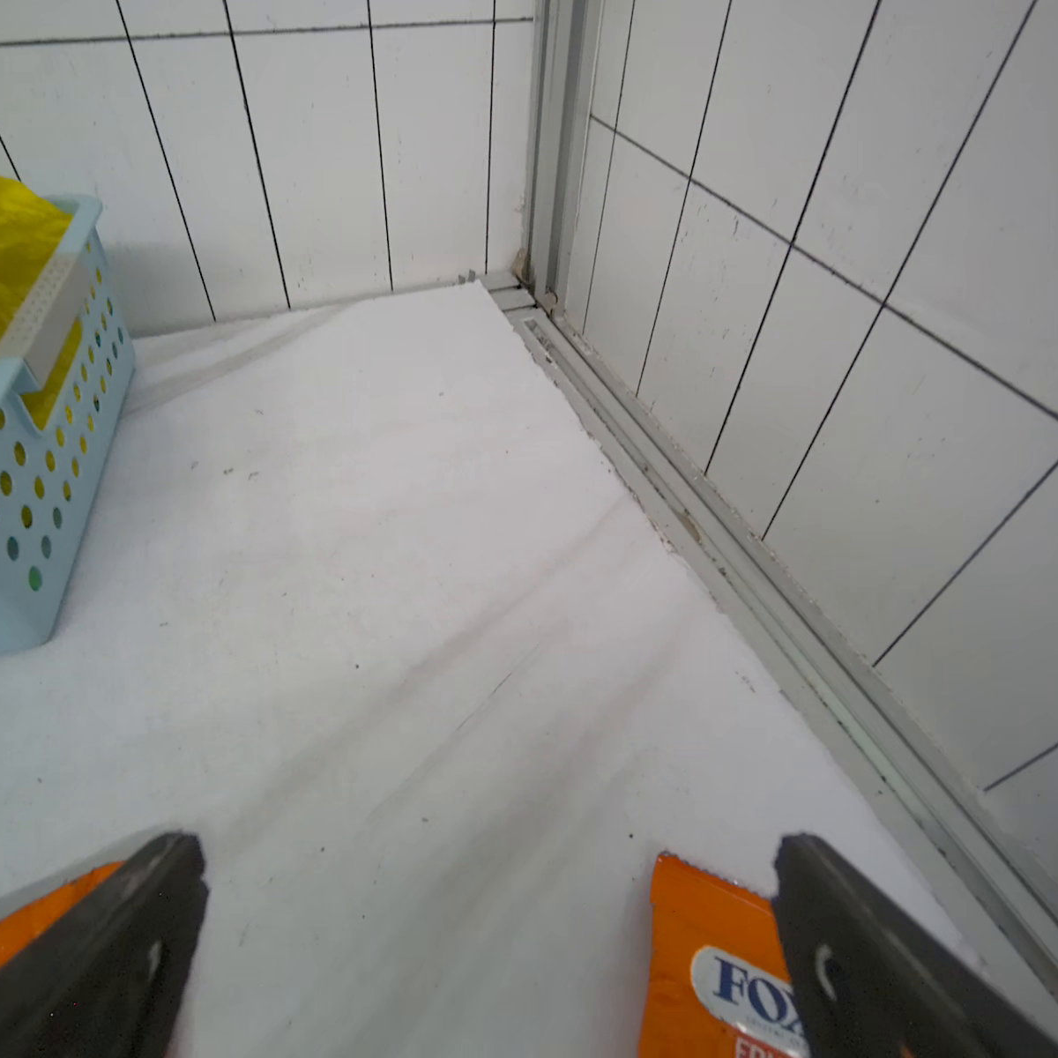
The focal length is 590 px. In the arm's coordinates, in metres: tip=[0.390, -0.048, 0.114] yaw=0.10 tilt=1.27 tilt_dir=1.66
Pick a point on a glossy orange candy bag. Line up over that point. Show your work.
Glossy orange candy bag: pixel (719, 994)
Spot straight below the gripper: (485, 999)
Offset right in the picture ≈ 0.059 m
Offset up in the picture ≈ -0.001 m
Picture right, in the arm's axes = (cos(yaw), sin(yaw)) = (cos(0.10), sin(0.10)) = (0.995, 0.100)
Picture up, in the arm's axes = (-sin(yaw), cos(yaw)) = (-0.100, 0.995)
Move = offset right × picture right + offset up × picture up = 0.059 × (0.995, 0.100) + (-0.001) × (-0.100, 0.995) = (0.059, 0.005) m
Goal = tip + move = (0.390, -0.048) + (0.059, 0.005) = (0.449, -0.043) m
Distance to move = √(0.059² + 0.005²) = 0.059 m
Already lined up (within 0.02 m)? 0.059 ≥ 0.02, so no
